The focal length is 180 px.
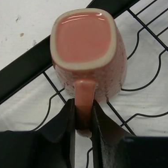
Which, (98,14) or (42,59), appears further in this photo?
(42,59)

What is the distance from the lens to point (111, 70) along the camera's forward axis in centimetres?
11.6

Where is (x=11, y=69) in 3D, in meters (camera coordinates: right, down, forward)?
(-0.069, -0.014, 0.167)

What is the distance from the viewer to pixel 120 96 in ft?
0.646

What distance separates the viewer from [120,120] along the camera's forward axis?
0.624ft

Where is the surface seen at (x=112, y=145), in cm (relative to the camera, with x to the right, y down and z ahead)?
(0.7, 1.6, 4.5)

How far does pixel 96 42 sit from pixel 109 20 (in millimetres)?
17

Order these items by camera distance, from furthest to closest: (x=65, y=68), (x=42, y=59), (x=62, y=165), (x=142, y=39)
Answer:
1. (x=142, y=39)
2. (x=42, y=59)
3. (x=65, y=68)
4. (x=62, y=165)

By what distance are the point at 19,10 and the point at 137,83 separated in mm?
200

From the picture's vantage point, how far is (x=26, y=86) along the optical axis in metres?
0.227

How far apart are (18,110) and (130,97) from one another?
13.8 centimetres

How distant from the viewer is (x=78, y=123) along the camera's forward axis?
5.03 inches

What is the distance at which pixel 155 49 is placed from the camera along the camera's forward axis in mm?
208

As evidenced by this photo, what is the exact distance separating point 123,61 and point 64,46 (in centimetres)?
4.3

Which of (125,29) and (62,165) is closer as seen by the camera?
(62,165)

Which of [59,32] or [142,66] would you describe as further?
[142,66]

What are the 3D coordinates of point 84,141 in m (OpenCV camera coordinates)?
(0.000, 0.063, 0.194)

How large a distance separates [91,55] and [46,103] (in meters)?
0.127

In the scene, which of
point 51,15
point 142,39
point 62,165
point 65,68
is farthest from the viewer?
point 51,15

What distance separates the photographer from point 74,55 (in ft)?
0.357

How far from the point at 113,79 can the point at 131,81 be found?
0.254 ft

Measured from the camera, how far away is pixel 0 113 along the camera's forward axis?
225 millimetres

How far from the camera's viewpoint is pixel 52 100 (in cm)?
21.5
